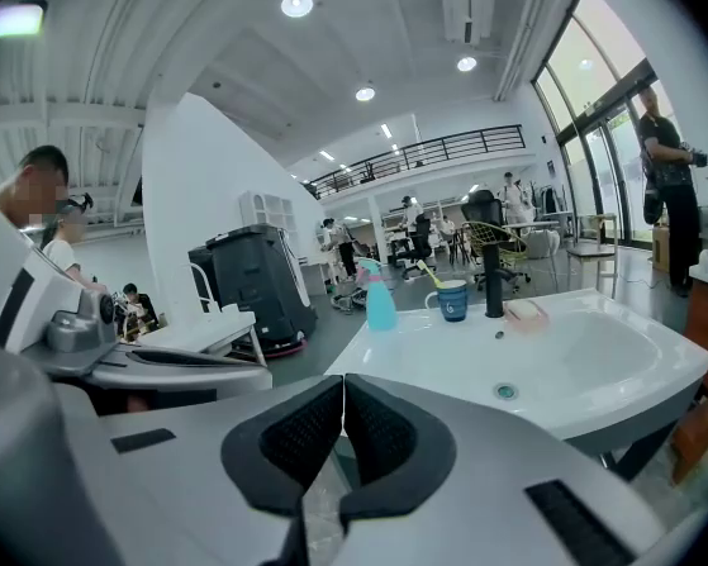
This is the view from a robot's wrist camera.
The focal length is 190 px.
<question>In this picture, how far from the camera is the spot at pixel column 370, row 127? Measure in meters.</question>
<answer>around 4.993 meters</answer>
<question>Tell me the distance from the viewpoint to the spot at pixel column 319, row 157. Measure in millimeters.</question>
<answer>around 5949 millimeters</answer>
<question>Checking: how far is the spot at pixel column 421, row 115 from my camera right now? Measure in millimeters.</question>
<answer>around 4491 millimeters</answer>
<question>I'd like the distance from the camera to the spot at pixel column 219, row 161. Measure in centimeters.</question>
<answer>around 212.6 centimeters</answer>
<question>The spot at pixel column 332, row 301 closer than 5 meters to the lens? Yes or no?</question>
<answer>yes</answer>
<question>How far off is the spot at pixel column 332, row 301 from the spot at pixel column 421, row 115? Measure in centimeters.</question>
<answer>around 609.1 centimeters</answer>
